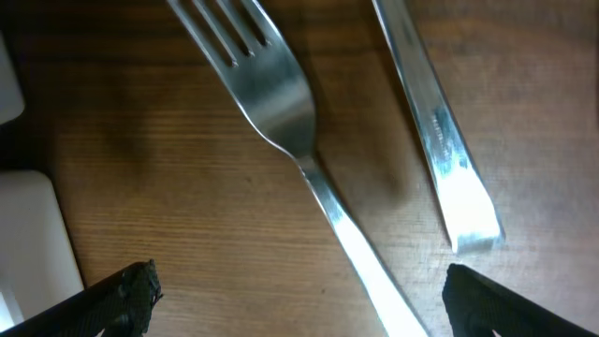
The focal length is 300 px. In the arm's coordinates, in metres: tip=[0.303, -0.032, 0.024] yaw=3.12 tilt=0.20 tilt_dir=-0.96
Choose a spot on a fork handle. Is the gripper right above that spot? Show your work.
Fork handle: pixel (367, 258)
Spot straight below the gripper: (306, 227)
Gap right in the image ≈ 0.026 m
Gap up in the image ≈ -0.013 m
Image right, in the arm's axes = (cos(yaw), sin(yaw)) = (cos(3.12), sin(3.12)) = (-1.000, 0.022)
Image up, in the arm's axes = (-sin(yaw), cos(yaw)) = (-0.022, -1.000)
Move = gap right * image right + gap up * image up = 0.026 * (-1.000, 0.022) + (-0.013) * (-0.022, -1.000) = (-0.026, 0.014) m
New position = tip + move = (0.303, -0.032) + (-0.026, 0.014) = (0.277, -0.018) m
Length of the move = sqrt((-0.026)^2 + 0.014^2) = 0.030 m
Lined up (within 0.02 m)? 0.030 >= 0.02, so no
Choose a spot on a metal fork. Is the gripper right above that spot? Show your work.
Metal fork: pixel (265, 80)
Spot straight below the gripper: (306, 227)
Gap right in the image ≈ -0.015 m
Gap up in the image ≈ 0.059 m
Image right, in the arm's axes = (cos(yaw), sin(yaw)) = (cos(3.12), sin(3.12)) = (-1.000, 0.022)
Image up, in the arm's axes = (-sin(yaw), cos(yaw)) = (-0.022, -1.000)
Move = gap right * image right + gap up * image up = -0.015 * (-1.000, 0.022) + 0.059 * (-0.022, -1.000) = (0.014, -0.059) m
New position = tip + move = (0.303, -0.032) + (0.014, -0.059) = (0.317, -0.091) m
Length of the move = sqrt(0.014^2 + (-0.059)^2) = 0.061 m
Lined up (within 0.02 m)? 0.061 >= 0.02, so no
